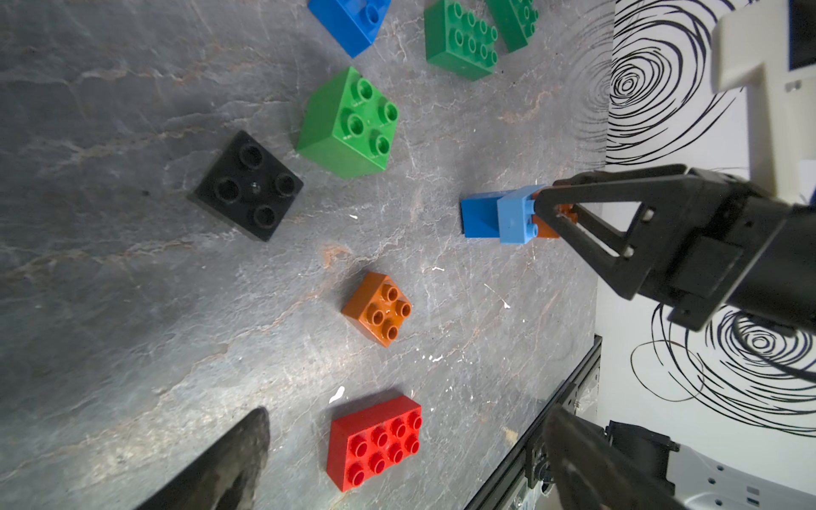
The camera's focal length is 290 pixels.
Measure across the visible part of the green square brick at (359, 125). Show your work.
Actual span ≈ 4.6 cm
Edge pixels: (306, 112), (394, 134)
Span in the image = √((394 − 306)² + (134 − 112)²) = 91 px
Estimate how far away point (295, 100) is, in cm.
14.7
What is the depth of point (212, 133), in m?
0.124
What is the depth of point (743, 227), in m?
0.129
